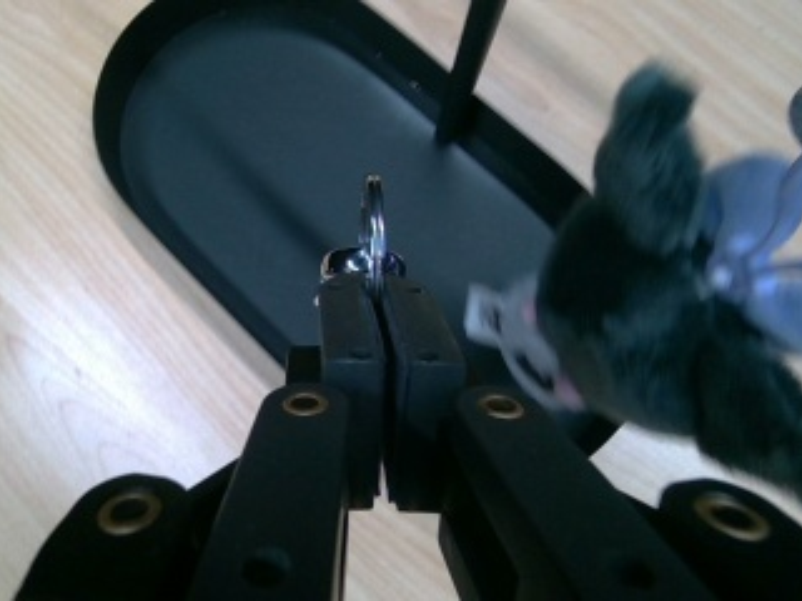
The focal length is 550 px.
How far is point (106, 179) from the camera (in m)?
0.291
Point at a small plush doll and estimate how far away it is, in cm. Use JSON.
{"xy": [667, 309], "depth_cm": 12.6}
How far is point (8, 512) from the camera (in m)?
0.262
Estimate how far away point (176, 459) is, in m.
0.262
